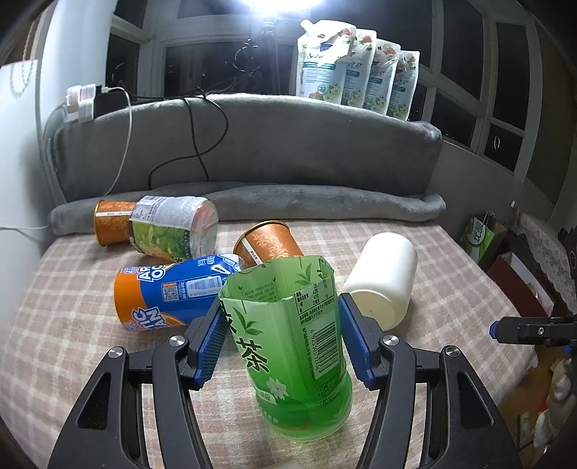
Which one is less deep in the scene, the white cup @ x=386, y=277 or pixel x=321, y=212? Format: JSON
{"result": "white cup @ x=386, y=277"}
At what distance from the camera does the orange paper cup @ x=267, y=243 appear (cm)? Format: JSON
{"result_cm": 21.7}
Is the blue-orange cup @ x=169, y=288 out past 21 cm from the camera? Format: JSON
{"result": false}
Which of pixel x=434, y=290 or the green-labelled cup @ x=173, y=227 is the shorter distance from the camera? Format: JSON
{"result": "green-labelled cup @ x=173, y=227"}
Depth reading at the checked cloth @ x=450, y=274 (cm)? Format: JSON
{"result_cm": 29.0}
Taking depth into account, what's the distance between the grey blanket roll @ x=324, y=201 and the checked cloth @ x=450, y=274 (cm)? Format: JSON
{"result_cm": 25.1}
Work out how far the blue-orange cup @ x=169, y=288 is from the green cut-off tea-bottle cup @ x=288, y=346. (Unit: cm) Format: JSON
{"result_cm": 12.3}
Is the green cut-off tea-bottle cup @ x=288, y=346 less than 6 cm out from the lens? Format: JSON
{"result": false}
